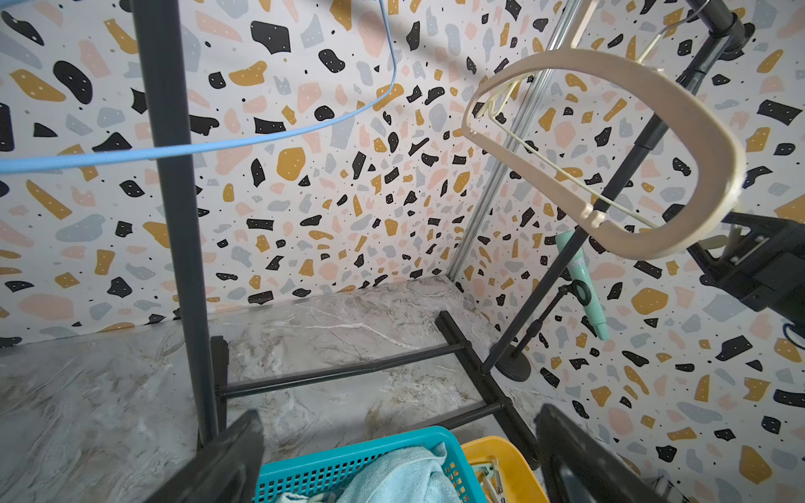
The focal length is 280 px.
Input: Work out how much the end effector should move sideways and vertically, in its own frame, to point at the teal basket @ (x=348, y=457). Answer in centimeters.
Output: It's 6.8 centimeters to the left and 31.6 centimeters down.
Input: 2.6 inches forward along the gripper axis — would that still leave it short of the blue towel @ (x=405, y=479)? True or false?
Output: True.
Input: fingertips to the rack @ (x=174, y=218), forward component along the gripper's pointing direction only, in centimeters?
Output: Looks like 14.3 centimeters.
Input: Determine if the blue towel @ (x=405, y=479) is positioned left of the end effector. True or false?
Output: False.
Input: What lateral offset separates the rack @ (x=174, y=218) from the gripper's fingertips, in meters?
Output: Around 0.169 meters to the left.
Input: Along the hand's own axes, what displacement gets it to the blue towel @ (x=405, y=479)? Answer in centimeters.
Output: The TCP reaches the blue towel @ (x=405, y=479) after a tool-frame translation of 1.1 centimeters to the right, 33.6 centimeters down and 15.6 centimeters forward.
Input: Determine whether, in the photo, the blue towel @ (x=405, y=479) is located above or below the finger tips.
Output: In the photo, the blue towel @ (x=405, y=479) is below the finger tips.
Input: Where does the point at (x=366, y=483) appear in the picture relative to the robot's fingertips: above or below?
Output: The point at (x=366, y=483) appears below the robot's fingertips in the picture.
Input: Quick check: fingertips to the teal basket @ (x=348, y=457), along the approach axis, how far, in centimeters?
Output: 17.2 centimeters or so.
